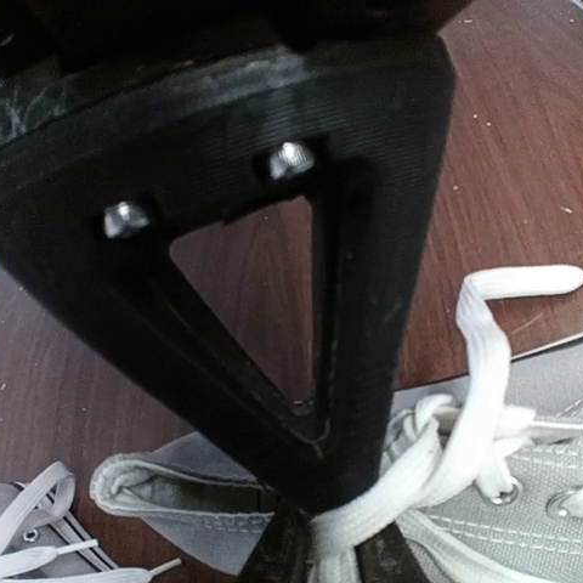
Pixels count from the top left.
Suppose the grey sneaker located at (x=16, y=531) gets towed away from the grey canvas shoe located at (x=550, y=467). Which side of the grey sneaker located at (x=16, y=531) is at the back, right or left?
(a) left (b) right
(b)
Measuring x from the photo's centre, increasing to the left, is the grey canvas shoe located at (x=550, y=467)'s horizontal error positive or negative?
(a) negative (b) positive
(a)
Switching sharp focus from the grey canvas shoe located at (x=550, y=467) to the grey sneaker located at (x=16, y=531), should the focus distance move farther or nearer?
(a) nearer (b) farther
(b)
